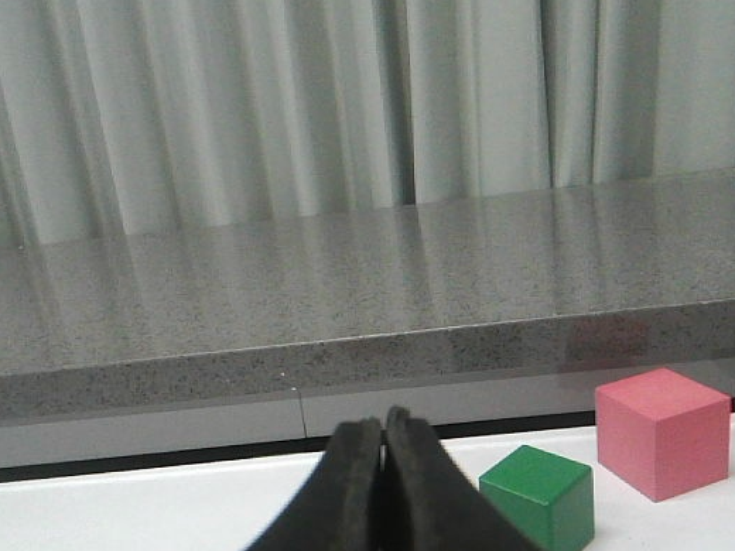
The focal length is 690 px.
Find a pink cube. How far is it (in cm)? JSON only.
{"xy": [660, 420], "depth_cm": 44.4}
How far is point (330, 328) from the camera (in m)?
0.572
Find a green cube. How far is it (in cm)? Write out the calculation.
Location: (542, 490)
Endpoints: (511, 455), (593, 536)
Size in the image = sqrt((593 - 511)**2 + (536 - 455)**2) = 115 px
Real size ~ 6.8 cm
Depth = focal length * real size / size in the image = 690 * 6.8 / 115 = 40.8 cm
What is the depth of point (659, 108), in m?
1.137
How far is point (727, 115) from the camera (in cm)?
109.5
